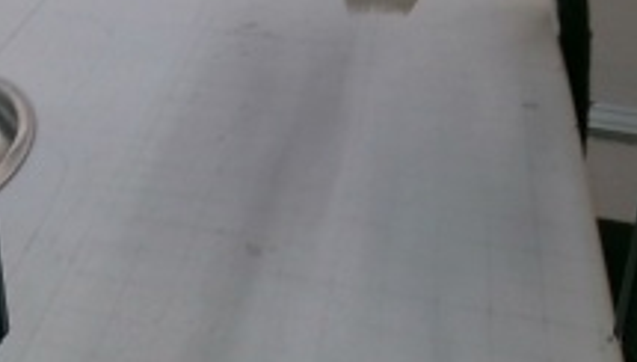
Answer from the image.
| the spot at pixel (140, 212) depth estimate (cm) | 32.7 |
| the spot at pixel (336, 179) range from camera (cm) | 35.2 |
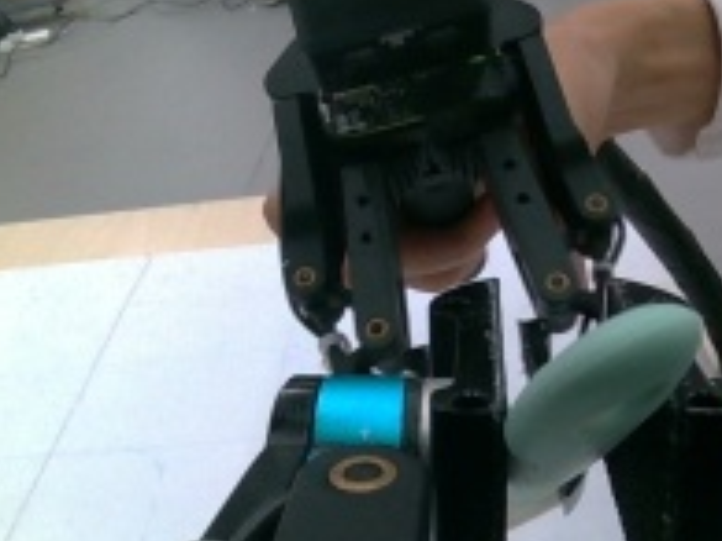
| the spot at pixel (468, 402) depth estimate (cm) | 8.4 |
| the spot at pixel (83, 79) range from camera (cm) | 274.3 |
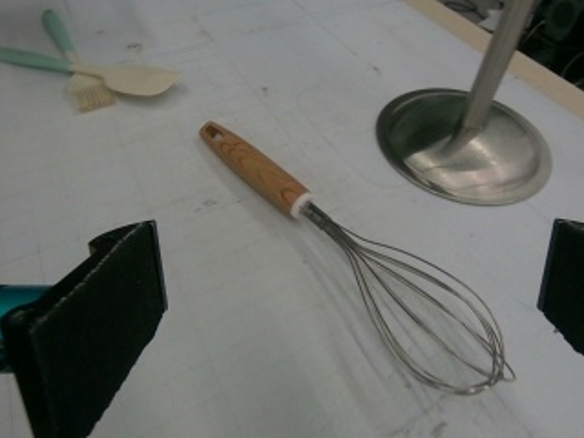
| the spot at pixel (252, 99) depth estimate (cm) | 36.5 |
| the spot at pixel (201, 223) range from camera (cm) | 27.6 |
